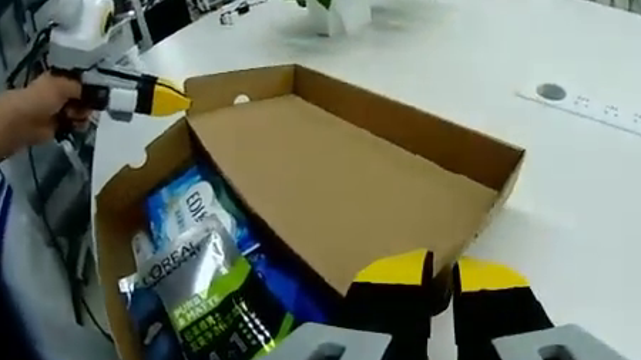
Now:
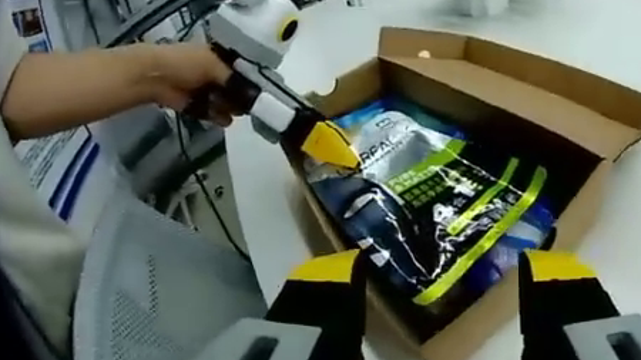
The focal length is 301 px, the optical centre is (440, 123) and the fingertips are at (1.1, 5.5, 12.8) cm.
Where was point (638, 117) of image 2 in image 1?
[497, 174]
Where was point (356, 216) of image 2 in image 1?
[152, 346]
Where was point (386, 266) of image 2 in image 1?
out of view
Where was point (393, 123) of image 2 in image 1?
[200, 203]
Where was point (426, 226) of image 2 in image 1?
out of view
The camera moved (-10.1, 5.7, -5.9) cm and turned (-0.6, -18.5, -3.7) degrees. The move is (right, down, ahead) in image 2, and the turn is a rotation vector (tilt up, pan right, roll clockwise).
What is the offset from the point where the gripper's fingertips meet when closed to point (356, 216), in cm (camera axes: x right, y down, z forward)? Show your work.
Same point in image 1: (152, 346)
Lens distortion: too large to triangulate
Estimated depth ≈ 19.4 cm
Right of the camera ≈ -5.7 cm
Down from the camera ≈ 6.5 cm
Offset = (right, down, depth) - fingertips = (-5.7, 6.5, 19.4) - (1.1, 5.5, 12.8) = (-6.8, 1.0, 6.6) cm
Between the fingers? no
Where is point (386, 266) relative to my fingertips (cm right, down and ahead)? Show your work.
Same point in image 1: out of view, so can't triangulate
Estimated depth ≈ 16.1 cm
Right of the camera ≈ -3.2 cm
Down from the camera ≈ 8.5 cm
Offset = (right, down, depth) - fingertips = (-3.2, 8.5, 16.1) - (1.1, 5.5, 12.8) = (-4.3, 3.0, 3.3) cm
Between the fingers? no
